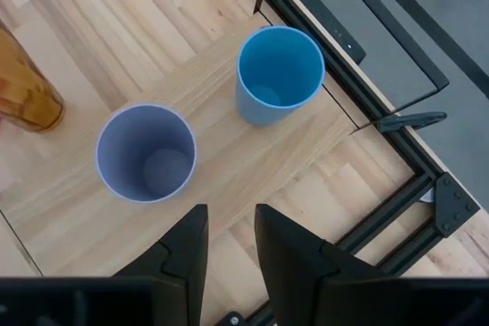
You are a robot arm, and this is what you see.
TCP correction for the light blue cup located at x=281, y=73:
0.070 metres to the right; 0.037 metres up
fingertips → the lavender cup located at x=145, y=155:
0.246 metres
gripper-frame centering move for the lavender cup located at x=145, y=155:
0.084 metres to the left; 0.052 metres down
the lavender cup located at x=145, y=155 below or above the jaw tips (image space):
above
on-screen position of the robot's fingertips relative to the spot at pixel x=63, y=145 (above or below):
below
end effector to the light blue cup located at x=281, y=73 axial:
0.246 metres
